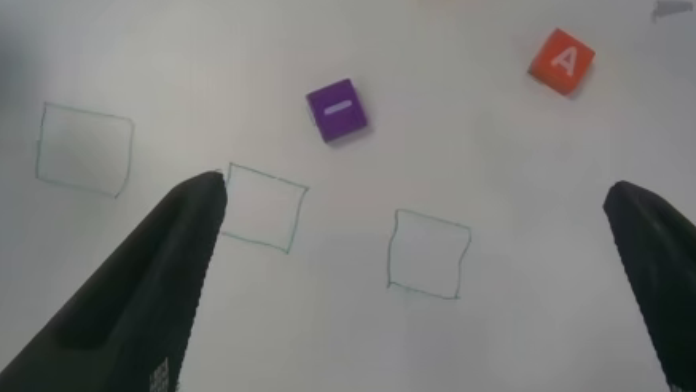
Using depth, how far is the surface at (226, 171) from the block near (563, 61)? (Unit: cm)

22.4

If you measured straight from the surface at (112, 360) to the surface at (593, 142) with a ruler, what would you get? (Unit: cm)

32.9

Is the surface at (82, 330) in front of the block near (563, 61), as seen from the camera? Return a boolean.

true

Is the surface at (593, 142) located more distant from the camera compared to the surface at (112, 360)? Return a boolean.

true

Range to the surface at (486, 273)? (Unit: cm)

32.8

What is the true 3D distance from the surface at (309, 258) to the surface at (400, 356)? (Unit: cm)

8.5

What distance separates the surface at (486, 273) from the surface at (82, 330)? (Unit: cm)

27.9

